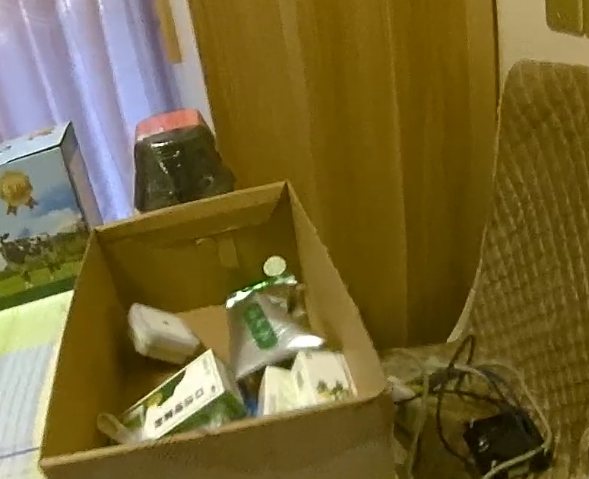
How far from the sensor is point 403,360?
39.65 inches

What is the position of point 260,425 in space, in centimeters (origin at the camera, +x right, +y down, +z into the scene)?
(-1.8, 10.0, 29.7)

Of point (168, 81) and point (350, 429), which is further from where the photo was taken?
point (168, 81)

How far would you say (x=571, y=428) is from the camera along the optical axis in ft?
2.442

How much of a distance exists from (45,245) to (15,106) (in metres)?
1.021

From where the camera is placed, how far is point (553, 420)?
0.789 metres

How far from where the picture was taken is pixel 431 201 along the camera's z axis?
3.363 feet

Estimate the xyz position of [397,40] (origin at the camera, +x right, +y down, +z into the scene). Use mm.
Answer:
(166, -327, 877)

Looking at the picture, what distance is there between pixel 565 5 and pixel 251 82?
48.5cm

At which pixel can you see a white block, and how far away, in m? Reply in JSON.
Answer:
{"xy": [157, 331], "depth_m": 0.533}

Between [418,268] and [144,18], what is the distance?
3.313 ft

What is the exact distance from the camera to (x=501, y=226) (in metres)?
0.911

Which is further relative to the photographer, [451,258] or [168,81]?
[168,81]

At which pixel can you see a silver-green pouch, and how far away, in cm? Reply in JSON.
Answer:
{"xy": [262, 325], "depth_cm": 49.3}

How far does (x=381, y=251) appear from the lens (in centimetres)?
104.1

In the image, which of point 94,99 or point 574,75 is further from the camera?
point 94,99

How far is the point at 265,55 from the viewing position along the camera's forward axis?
83.4 centimetres

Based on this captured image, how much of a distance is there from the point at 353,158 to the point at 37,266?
0.527 m

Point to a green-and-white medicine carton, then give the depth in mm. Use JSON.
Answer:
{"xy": [186, 404], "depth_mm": 410}

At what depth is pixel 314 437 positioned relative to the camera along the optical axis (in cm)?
30.8

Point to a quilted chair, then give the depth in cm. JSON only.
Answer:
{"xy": [585, 255], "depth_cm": 71.0}
